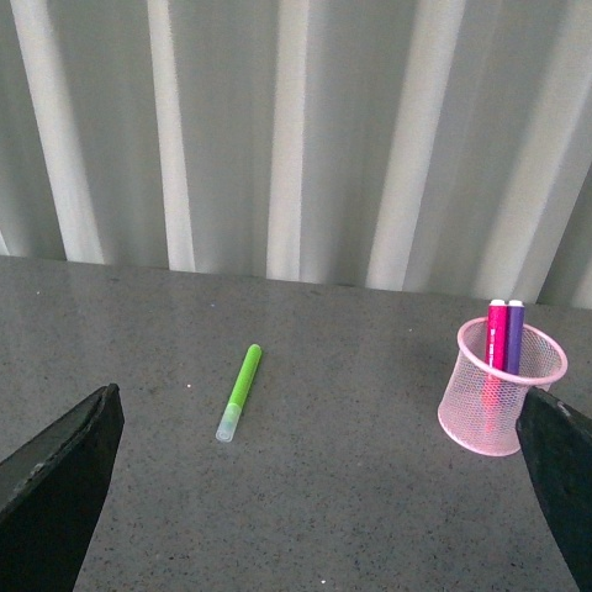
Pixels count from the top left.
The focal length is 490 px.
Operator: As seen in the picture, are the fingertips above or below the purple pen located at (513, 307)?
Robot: Below
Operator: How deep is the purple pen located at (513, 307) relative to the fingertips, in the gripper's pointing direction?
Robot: Roughly 312 mm
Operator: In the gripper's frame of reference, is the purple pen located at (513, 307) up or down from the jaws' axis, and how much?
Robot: 161 mm down
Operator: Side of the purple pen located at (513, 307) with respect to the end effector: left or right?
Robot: Right
